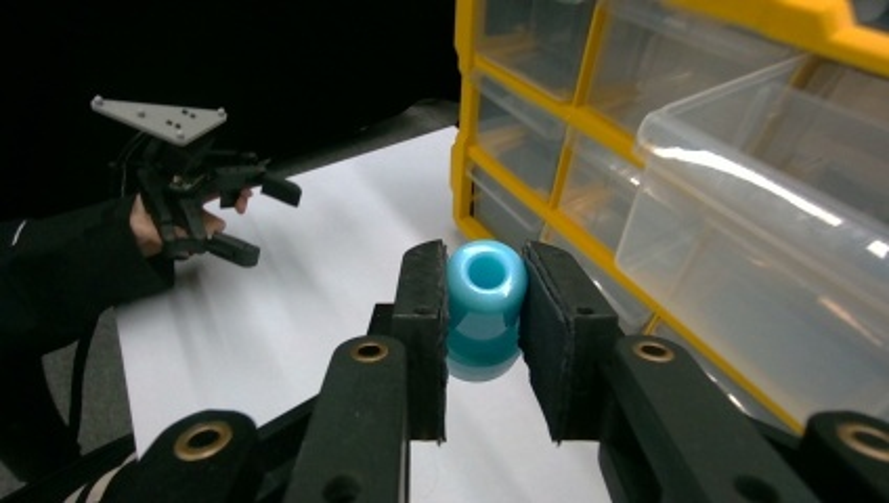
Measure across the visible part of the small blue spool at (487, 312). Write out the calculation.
Physical size ≈ 3.1 cm
Endpoints: (487, 239), (487, 374)
Size in pixels = 374 - 239 = 135 px
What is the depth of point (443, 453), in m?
0.361
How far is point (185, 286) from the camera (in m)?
0.481
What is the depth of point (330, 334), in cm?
44.1
